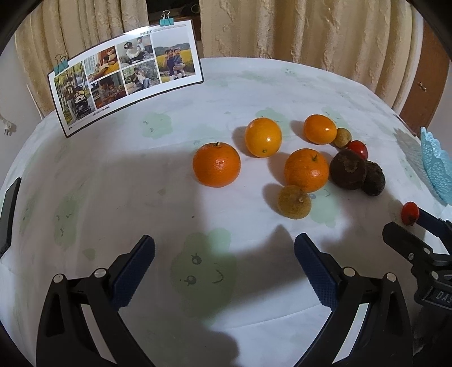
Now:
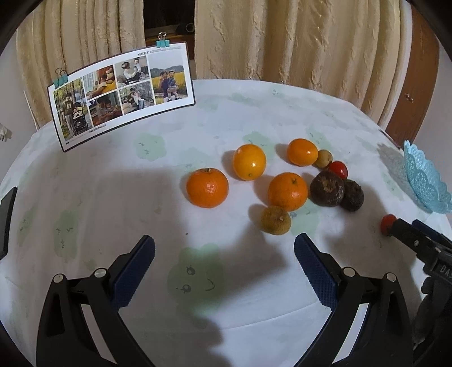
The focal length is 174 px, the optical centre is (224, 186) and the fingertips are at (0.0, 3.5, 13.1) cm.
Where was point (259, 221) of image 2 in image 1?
[276, 203]
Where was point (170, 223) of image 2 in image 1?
[175, 205]
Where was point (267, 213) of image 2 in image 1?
[285, 193]
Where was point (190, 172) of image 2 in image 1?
[197, 148]
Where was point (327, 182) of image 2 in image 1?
[348, 162]
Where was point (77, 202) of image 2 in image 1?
[78, 187]
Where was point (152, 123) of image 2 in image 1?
[158, 102]
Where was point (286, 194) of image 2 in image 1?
[305, 173]
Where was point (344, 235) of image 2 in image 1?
[365, 221]
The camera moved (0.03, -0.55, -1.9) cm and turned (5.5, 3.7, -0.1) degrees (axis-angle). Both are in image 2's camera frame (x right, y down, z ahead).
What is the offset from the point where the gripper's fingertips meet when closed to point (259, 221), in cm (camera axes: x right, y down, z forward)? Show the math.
Match in image 1: (276, 203)
Lens distortion: small
With the camera's turn undone = (276, 203) rotated by (-5.5, -3.7, 0.1) degrees = (265, 220)
Parallax in x = 265 - 259 = 6 px, too small to triangulate
Depth by eye ~ 15.8 cm
Right of the camera ~ 3.3 cm
Down from the camera ~ 3.3 cm
Offset = (right, down, depth) - fingertips = (3.3, 3.3, 15.8) - (0.0, 3.5, 13.1) = (3.3, -0.2, 2.7) cm
Is that point where the fingertips would close? no
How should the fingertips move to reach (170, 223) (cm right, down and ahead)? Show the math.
Match in image 1: (175, 205)
Lens distortion: small
With the camera's turn undone = (175, 205) rotated by (-5.5, -3.7, 0.1) degrees = (162, 223)
Parallax in x = 162 - 170 = -8 px, too small to triangulate
Depth by eye ~ 15.3 cm
Right of the camera ~ -5.0 cm
Down from the camera ~ 3.4 cm
Offset = (right, down, depth) - fingertips = (-5.0, 3.4, 15.3) - (0.0, 3.5, 13.1) = (-5.0, -0.1, 2.2) cm
Is that point where the fingertips would close? no
